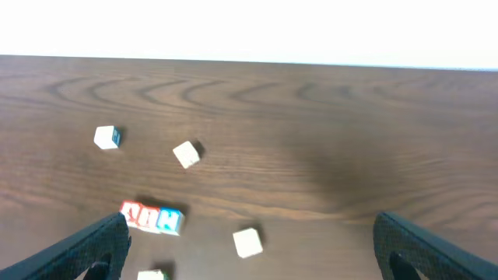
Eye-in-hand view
<question>Are my fingertips within 10 centimeters of the red-edged block at [149, 212]?</question>
<answer>No.</answer>
